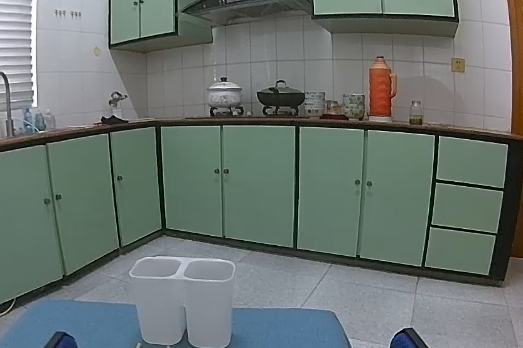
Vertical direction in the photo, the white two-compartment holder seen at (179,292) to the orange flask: up.
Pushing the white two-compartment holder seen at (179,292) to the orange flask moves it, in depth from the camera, farther
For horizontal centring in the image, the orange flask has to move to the left.
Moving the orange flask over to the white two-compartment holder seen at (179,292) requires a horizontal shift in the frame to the left.
